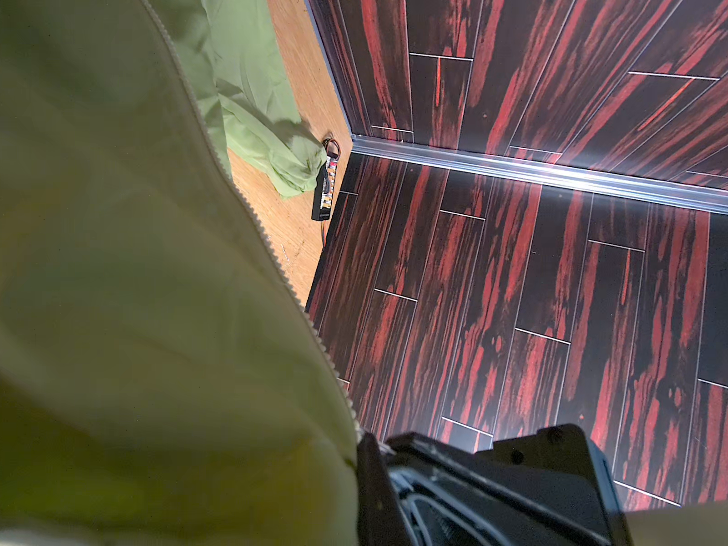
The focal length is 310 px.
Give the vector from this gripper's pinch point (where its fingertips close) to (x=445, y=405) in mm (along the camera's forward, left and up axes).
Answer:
(611, -189, -231)

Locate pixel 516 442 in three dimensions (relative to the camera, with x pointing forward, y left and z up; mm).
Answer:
(159, -78, -81)

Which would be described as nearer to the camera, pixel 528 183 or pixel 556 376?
pixel 556 376

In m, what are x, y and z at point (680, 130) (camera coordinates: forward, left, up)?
(0.553, -0.542, 0.229)

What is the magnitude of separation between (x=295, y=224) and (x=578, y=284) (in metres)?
0.64

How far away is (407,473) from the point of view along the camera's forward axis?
10.2 cm

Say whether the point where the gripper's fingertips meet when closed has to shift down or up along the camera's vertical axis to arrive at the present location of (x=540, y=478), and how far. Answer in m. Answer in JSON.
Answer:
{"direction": "down", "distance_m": 0.021}

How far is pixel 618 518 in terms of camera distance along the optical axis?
127 mm

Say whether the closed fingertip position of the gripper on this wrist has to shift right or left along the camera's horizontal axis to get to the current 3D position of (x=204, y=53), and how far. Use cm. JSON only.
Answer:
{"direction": "left", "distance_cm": 13.4}

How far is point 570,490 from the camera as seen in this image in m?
0.12

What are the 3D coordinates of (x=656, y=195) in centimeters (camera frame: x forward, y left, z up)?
(71.1, -64.7, 16.1)

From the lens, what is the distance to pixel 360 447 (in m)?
0.08

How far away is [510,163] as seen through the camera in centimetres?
77.1

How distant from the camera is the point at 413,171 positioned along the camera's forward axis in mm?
833

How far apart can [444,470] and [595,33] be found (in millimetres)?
577

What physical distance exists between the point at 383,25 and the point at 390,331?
573mm

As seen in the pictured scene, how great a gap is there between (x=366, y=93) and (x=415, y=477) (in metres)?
0.73

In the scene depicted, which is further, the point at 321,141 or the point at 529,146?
the point at 529,146

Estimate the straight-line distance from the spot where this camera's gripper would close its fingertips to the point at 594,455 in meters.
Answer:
0.12

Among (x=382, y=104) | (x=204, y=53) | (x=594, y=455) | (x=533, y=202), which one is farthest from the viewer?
(x=533, y=202)

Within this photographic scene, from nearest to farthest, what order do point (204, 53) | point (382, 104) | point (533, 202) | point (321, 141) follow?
1. point (204, 53)
2. point (321, 141)
3. point (382, 104)
4. point (533, 202)

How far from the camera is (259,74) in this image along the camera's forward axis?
41.4 centimetres

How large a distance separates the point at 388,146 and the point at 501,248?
381 mm

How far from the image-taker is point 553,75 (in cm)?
52.0

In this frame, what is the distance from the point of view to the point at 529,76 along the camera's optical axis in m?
0.53

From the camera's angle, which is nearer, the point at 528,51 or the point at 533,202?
the point at 528,51
